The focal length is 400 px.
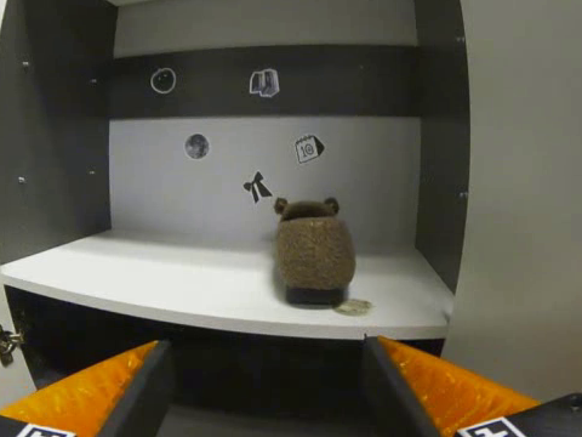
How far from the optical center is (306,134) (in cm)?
54.7

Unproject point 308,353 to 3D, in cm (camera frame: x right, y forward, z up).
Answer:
(3.0, 57.5, -24.1)

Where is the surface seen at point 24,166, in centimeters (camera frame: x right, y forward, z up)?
(-32.5, 39.0, 6.3)

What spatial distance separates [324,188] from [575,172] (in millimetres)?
430

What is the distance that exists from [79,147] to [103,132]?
71 millimetres

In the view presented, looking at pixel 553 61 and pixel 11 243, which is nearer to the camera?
pixel 553 61

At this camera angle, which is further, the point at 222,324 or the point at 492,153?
the point at 222,324

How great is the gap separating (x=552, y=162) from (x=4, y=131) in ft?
1.64

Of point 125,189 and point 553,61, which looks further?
point 125,189

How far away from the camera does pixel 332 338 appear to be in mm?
302

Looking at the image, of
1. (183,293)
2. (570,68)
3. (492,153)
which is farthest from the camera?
(183,293)

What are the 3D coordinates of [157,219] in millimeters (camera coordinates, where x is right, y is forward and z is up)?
(-215, 599, -4)

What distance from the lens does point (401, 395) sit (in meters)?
0.11

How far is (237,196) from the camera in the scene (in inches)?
22.73

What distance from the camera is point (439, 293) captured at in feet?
1.19

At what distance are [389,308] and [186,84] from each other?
0.46m

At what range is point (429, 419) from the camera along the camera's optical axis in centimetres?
9.3

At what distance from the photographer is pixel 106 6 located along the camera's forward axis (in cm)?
49.5

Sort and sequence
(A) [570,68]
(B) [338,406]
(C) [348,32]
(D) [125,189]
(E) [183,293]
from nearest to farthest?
1. (A) [570,68]
2. (E) [183,293]
3. (B) [338,406]
4. (C) [348,32]
5. (D) [125,189]

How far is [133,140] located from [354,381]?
0.53 meters

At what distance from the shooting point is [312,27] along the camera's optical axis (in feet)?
1.68

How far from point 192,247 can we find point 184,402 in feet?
0.80

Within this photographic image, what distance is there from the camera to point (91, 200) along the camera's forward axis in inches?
21.47
